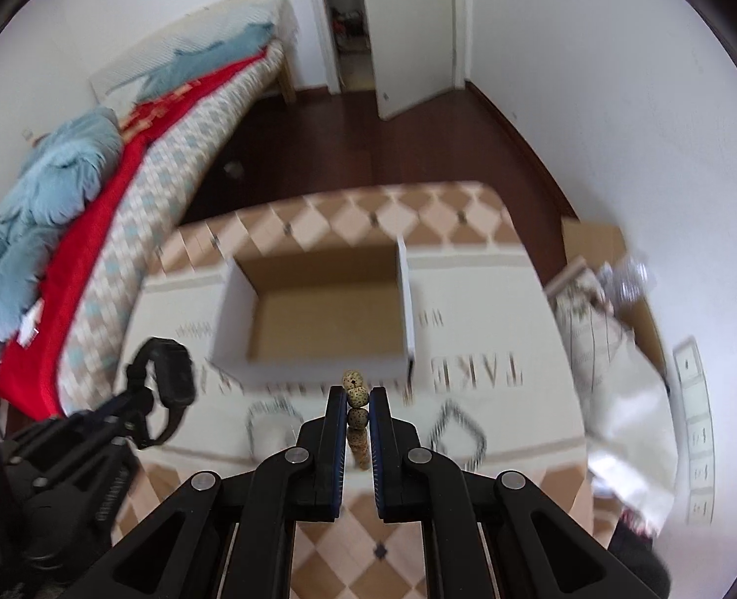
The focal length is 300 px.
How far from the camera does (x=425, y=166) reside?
1193 millimetres

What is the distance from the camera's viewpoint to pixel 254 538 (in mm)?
44

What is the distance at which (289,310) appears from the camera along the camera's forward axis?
1.100 ft

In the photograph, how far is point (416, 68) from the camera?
4.432ft

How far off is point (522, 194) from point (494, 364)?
1.061m

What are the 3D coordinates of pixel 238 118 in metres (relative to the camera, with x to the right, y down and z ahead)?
(-0.455, -0.660, 0.880)

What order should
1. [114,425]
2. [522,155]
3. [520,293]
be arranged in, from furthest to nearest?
1. [522,155]
2. [520,293]
3. [114,425]

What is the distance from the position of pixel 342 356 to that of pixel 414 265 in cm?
13.8

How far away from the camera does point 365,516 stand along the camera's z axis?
21.9cm

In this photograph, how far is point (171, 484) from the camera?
9.21 inches

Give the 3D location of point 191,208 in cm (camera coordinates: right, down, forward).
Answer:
(-82.0, -44.0, 121.0)

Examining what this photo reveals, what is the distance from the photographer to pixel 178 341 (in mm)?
329

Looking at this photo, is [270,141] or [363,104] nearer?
[270,141]

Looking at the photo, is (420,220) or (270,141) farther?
(270,141)

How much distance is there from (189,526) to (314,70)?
225.3 centimetres

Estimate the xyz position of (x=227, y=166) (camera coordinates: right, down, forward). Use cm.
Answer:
(-68.1, -66.5, 128.1)

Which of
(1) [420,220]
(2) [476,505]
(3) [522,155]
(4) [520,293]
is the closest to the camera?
(2) [476,505]

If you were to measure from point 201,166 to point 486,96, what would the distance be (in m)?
1.670

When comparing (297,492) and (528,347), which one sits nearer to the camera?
(297,492)

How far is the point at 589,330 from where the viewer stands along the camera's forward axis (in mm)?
532

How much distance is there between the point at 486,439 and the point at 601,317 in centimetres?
54.3

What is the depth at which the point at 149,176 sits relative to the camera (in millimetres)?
546

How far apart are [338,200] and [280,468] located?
1.332 ft
